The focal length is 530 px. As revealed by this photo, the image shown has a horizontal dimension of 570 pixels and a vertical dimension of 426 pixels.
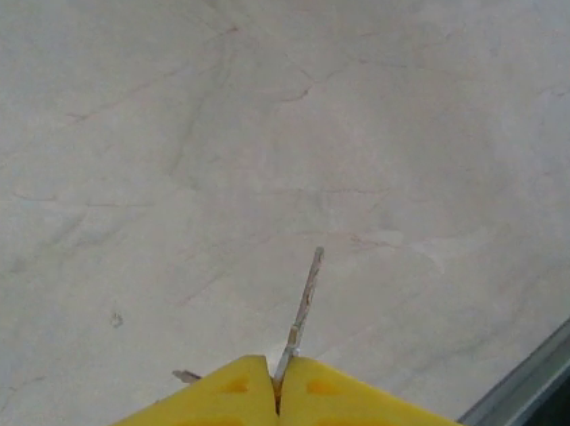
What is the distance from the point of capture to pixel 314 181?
30.6cm

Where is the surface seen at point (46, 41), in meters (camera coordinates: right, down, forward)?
(-0.106, -0.077, 0.230)

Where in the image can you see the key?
(304, 302)

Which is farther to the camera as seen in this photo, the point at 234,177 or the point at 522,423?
the point at 522,423

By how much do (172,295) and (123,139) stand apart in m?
0.08

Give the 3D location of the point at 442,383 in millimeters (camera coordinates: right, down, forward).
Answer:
(103, 112, 355)

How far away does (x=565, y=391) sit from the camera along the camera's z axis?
42.4 cm

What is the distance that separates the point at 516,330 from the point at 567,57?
24.5cm

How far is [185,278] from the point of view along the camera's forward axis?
26.1 centimetres

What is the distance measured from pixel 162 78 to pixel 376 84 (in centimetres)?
14.2

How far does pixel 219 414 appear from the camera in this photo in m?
0.07

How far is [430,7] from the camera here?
0.37 metres

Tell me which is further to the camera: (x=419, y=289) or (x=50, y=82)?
(x=419, y=289)

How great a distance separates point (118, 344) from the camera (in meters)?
0.24

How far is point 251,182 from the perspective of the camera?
28.3 cm

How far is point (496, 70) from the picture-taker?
404mm

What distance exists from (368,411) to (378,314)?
26.0cm
